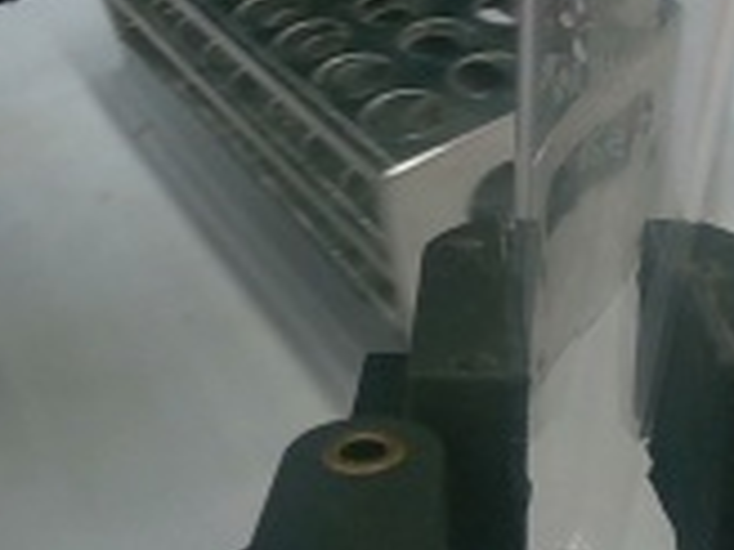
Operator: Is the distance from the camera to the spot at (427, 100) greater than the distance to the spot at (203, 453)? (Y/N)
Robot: N
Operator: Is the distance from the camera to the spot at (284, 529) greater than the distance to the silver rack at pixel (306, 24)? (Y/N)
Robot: N
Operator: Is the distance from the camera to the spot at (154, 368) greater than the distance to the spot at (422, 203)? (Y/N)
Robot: Y
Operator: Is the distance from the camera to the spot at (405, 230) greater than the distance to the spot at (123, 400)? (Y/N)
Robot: N
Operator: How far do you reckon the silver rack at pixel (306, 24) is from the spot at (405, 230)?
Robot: around 73 mm
